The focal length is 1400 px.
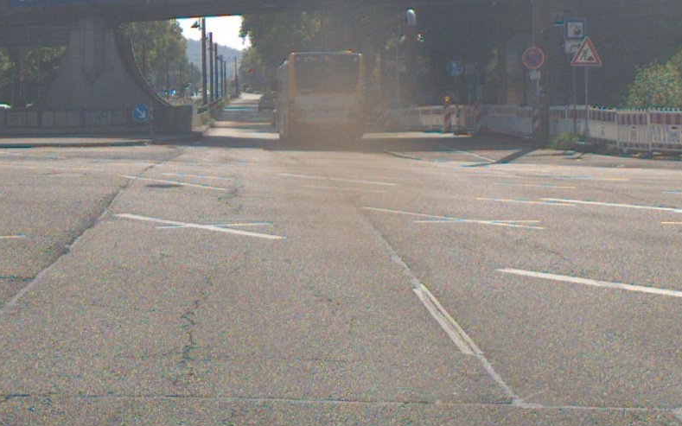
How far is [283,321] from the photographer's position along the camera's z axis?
941cm

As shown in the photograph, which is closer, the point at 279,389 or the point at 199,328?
the point at 279,389

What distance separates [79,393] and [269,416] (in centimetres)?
108

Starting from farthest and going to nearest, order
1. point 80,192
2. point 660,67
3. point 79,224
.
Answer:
point 660,67 > point 80,192 > point 79,224

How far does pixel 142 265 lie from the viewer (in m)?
12.2

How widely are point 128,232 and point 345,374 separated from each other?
7.16m

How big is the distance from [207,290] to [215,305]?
1.85ft

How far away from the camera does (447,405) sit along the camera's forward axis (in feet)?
23.9

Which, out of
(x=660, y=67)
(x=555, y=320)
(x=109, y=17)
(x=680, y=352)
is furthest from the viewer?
(x=109, y=17)

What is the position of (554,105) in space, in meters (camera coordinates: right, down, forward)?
(6.42, -3.11, 43.11)

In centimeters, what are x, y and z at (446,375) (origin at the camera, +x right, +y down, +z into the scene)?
(57, 85, 788)

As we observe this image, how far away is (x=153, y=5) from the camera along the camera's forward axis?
188 feet

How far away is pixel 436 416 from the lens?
684 centimetres

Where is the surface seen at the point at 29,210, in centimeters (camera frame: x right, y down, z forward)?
(-380, -1, 1683)

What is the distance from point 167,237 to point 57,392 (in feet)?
23.3

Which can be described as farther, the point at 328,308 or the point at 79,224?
the point at 79,224

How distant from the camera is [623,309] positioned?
10379mm

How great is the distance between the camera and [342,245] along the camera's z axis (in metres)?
13.8

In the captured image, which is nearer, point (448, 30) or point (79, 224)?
point (79, 224)

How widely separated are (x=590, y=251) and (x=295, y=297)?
430 centimetres

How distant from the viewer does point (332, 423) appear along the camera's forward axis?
670 centimetres

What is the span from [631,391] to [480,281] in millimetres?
4123

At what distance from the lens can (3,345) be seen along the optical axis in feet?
28.2
